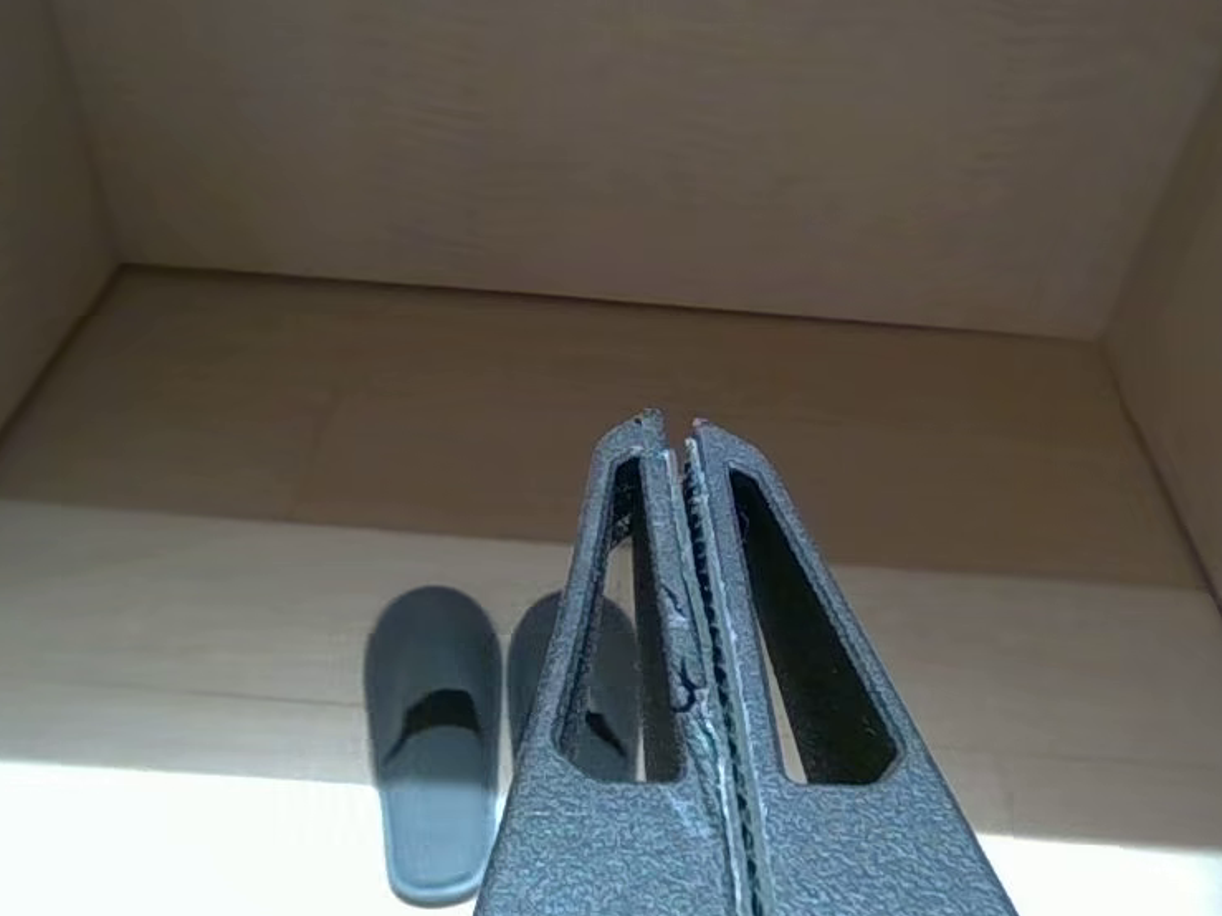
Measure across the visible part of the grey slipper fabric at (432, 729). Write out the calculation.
Actual span ≈ 25.3 cm
Edges: (432, 587), (432, 905)
Span in pixels = 905 - 587 = 318 px
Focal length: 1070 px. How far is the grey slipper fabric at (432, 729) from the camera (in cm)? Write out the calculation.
Depth = focal length × actual span / span in pixels = 1070 × 25.3 / 318 = 85.1 cm
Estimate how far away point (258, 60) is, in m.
1.08
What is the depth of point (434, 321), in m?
1.21
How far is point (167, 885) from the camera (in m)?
0.74
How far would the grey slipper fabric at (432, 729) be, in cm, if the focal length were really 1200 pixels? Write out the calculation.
Depth = focal length × actual span / span in pixels = 1200 × 25.3 / 318 = 95.5 cm
